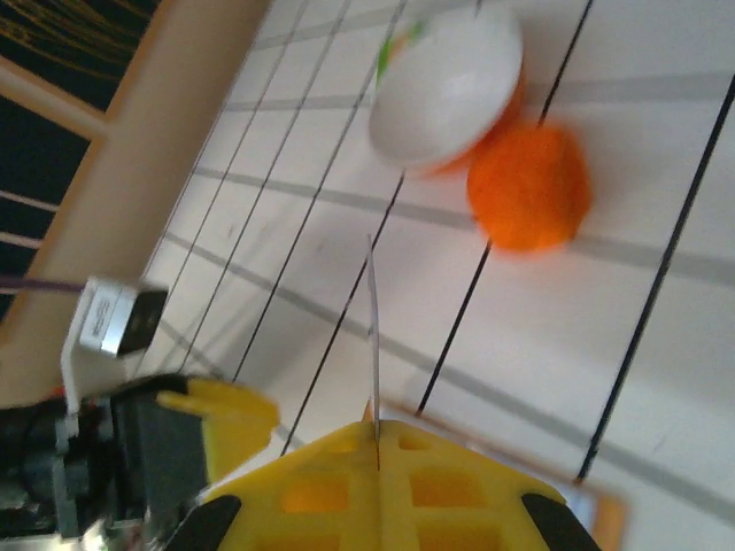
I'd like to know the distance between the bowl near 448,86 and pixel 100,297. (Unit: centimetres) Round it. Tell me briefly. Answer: Straight line: 27cm.
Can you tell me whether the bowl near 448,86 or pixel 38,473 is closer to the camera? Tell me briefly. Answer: Pixel 38,473 sits closer.
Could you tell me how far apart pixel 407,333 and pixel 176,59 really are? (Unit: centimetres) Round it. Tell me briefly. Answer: About 60cm apart.
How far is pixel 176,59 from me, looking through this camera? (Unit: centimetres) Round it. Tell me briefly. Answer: 67cm or so.
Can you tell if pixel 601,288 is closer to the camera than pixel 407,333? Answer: Yes.
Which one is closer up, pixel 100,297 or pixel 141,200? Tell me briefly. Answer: Pixel 100,297, I think.
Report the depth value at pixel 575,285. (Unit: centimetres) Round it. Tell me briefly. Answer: It's about 25cm away.
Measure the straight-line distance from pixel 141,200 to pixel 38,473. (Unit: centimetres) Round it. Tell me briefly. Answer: ~53cm
